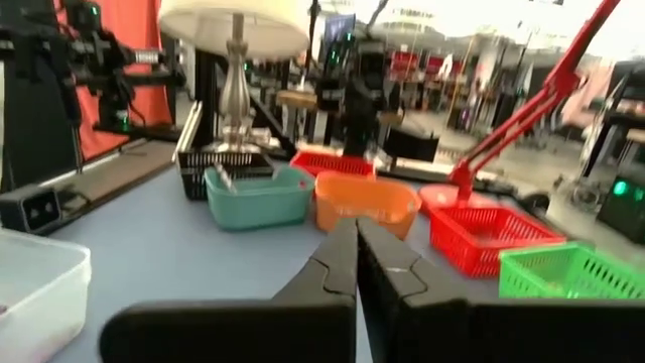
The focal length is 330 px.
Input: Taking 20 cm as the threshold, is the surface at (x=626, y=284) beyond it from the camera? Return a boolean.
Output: True
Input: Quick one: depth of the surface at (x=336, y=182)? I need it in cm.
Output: 55.0 cm.
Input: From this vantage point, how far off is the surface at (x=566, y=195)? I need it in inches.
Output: 141.6 in.
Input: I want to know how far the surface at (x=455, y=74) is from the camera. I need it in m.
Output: 3.458 m.
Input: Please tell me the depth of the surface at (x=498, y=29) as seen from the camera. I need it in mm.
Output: 3273 mm.
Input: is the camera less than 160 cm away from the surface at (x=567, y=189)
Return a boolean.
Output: False
